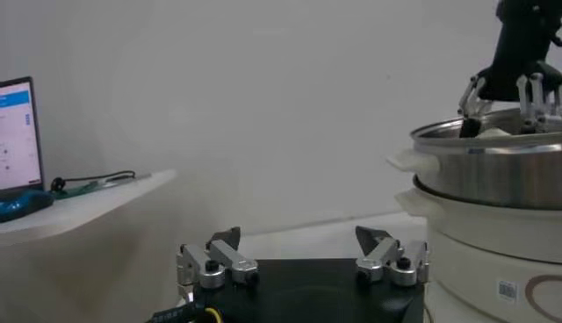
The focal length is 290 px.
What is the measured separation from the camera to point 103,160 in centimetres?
74.3

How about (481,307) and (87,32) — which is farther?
(87,32)

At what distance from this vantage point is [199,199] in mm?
744

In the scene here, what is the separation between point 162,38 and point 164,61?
5.5cm

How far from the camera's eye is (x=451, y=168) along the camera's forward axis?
13.20 inches

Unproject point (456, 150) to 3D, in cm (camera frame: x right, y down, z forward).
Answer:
(19.5, -1.5, 32.3)

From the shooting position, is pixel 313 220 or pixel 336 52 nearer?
pixel 336 52

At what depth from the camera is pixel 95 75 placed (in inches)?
27.83

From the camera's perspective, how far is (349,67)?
26.23 inches

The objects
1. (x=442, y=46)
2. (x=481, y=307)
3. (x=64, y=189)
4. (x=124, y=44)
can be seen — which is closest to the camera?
(x=481, y=307)

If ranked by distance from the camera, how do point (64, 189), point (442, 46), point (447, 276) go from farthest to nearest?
1. point (442, 46)
2. point (64, 189)
3. point (447, 276)

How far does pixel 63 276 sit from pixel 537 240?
3.456 ft

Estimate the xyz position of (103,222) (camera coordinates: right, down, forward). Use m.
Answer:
(-0.488, 0.157, 0.773)

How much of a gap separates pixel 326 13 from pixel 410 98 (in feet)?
0.903

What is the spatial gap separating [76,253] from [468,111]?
97.5 cm

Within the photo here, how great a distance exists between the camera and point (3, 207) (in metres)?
0.391

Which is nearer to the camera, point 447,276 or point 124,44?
point 447,276

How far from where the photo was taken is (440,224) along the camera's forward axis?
0.375 m

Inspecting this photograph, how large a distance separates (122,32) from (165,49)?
0.113m

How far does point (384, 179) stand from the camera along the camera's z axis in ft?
2.315

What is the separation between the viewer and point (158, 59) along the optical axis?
69.2 cm

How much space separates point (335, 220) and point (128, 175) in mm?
484

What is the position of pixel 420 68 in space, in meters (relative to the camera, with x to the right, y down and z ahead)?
(0.312, -0.220, 0.656)
